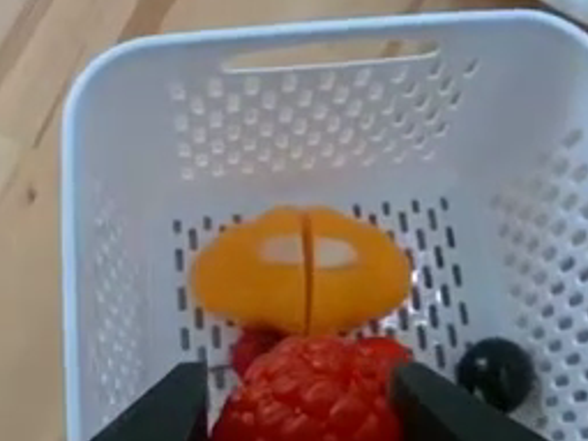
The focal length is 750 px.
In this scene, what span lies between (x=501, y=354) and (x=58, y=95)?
0.611 ft

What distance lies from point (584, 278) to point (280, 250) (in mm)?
91

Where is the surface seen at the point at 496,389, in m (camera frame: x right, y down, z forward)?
(0.065, 0.055, 0.242)

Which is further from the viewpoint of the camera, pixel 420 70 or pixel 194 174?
pixel 194 174

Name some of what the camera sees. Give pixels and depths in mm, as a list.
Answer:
- red bumpy berry (305,435): 94 mm
- tub (104,218): 211 mm
- small dark ball (494,370): 244 mm

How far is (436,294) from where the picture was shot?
10.62 inches

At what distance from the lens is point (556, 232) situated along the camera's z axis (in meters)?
0.234

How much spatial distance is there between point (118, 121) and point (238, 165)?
0.057 metres

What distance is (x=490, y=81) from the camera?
0.743ft

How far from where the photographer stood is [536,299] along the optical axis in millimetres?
251

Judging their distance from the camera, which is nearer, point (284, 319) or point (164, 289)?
point (284, 319)

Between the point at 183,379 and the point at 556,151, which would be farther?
the point at 556,151

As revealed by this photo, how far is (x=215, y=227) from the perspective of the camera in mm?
272

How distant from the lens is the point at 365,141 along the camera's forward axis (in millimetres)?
254

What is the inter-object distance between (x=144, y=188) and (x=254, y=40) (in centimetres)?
7.9

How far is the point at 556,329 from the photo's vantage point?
9.28 inches

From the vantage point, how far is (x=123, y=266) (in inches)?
9.11

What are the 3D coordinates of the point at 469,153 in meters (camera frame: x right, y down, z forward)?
(0.060, -0.023, 0.264)
